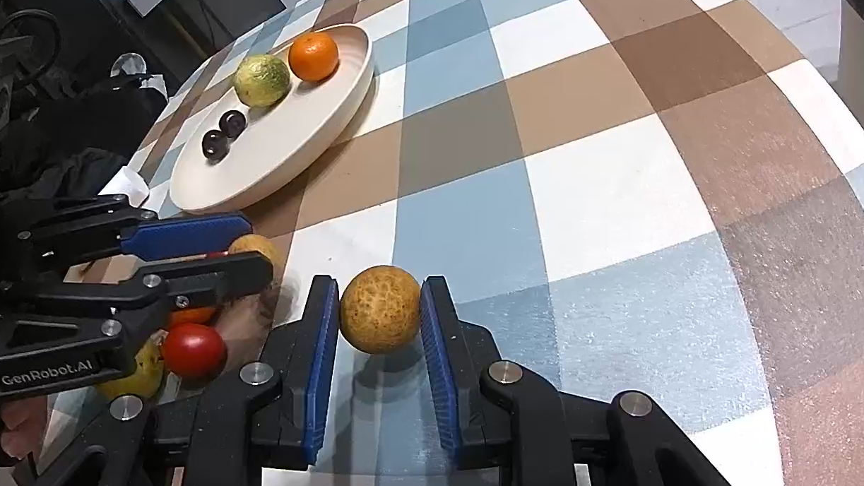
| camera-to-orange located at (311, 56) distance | 366 millimeters. |
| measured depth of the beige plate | 356 millimeters. |
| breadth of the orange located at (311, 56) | 46 millimeters. |
